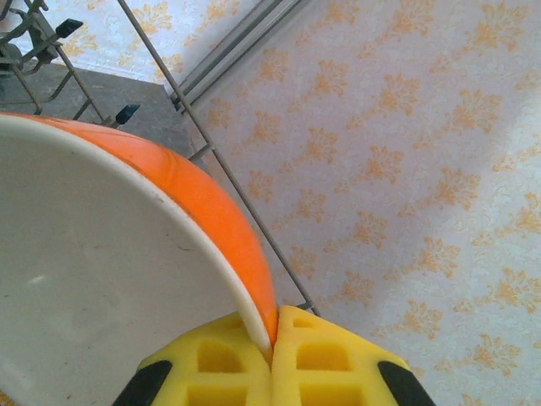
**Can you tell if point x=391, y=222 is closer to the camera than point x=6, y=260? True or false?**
False

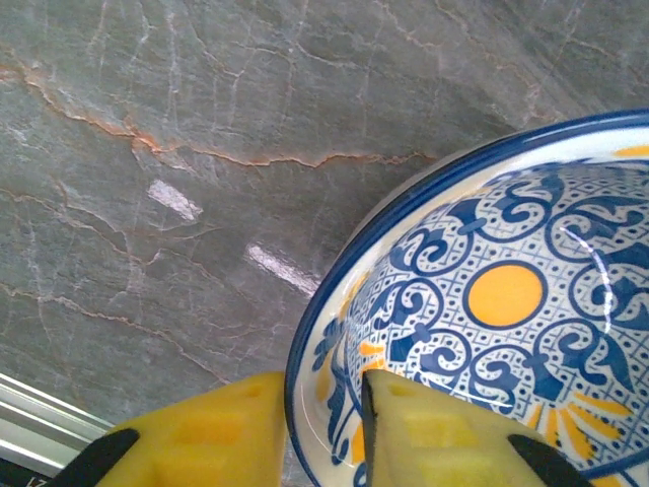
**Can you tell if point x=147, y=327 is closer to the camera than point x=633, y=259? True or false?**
False

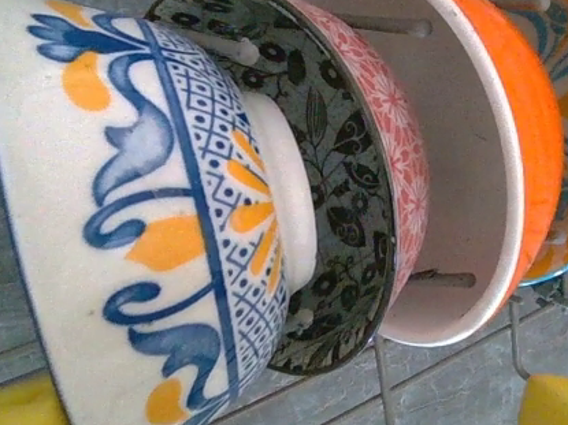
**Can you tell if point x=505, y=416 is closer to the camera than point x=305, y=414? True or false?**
False

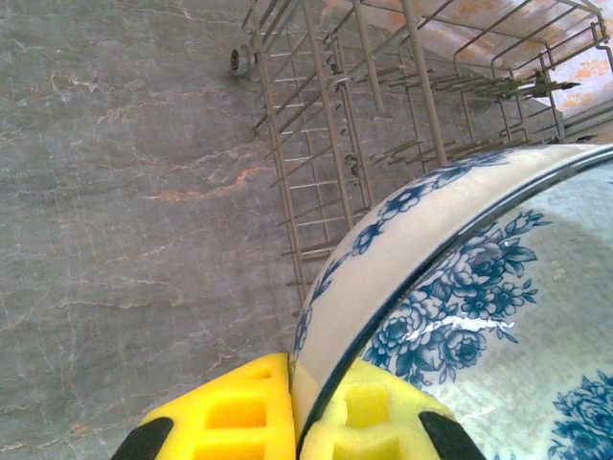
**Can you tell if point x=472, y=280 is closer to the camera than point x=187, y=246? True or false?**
True

